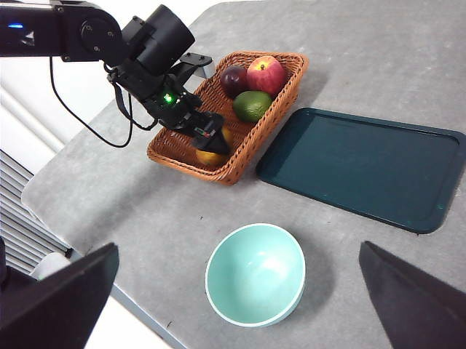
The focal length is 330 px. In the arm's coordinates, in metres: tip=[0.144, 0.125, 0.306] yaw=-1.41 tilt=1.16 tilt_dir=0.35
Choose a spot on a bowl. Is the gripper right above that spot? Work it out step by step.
Bowl: pixel (255, 275)
Where the gripper would land: below the image
Offset right in the image ≈ -0.091 m
Offset up in the image ≈ 0.131 m
Image right, in the arm's axes = (cos(yaw), sin(yaw)) = (cos(-1.41), sin(-1.41)) = (0.160, -0.987)
Image up, in the arm's axes = (-sin(yaw), cos(yaw)) = (0.987, 0.160)
Move = offset right · image right + offset up · image up = -0.091 · (0.160, -0.987) + 0.131 · (0.987, 0.160) = (0.115, 0.111) m
Target = tip + move = (0.144, 0.125) + (0.115, 0.111) = (0.259, 0.236) m
Length of the move = √(0.115² + 0.111²) = 0.160 m
Lined up (within 0.02 m)? 0.160 ≥ 0.02, so no
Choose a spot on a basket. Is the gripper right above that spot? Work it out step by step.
Basket: pixel (240, 155)
Where the gripper would land: below the image
Offset right in the image ≈ -0.084 m
Offset up in the image ≈ 0.287 m
Image right, in the arm's axes = (cos(yaw), sin(yaw)) = (cos(-1.41), sin(-1.41)) = (0.160, -0.987)
Image up, in the arm's axes = (-sin(yaw), cos(yaw)) = (0.987, 0.160)
Move = offset right · image right + offset up · image up = -0.084 · (0.160, -0.987) + 0.287 · (0.987, 0.160) = (0.270, 0.129) m
Target = tip + move = (0.144, 0.125) + (0.270, 0.129) = (0.414, 0.254) m
Length of the move = √(0.270² + 0.129²) = 0.299 m
Lined up (within 0.02 m)? 0.299 ≥ 0.02, so no
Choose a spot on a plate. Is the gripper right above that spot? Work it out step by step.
Plate: pixel (357, 163)
Where the gripper would land: below the image
Offset right in the image ≈ 0.070 m
Offset up in the image ≈ 0.271 m
Image right, in the arm's axes = (cos(yaw), sin(yaw)) = (cos(-1.41), sin(-1.41)) = (0.160, -0.987)
Image up, in the arm's axes = (-sin(yaw), cos(yaw)) = (0.987, 0.160)
Move = offset right · image right + offset up · image up = 0.070 · (0.160, -0.987) + 0.271 · (0.987, 0.160) = (0.279, -0.026) m
Target = tip + move = (0.144, 0.125) + (0.279, -0.026) = (0.423, 0.099) m
Length of the move = √(0.279² + (-0.026)²) = 0.280 m
Lined up (within 0.02 m)? 0.280 ≥ 0.02, so no
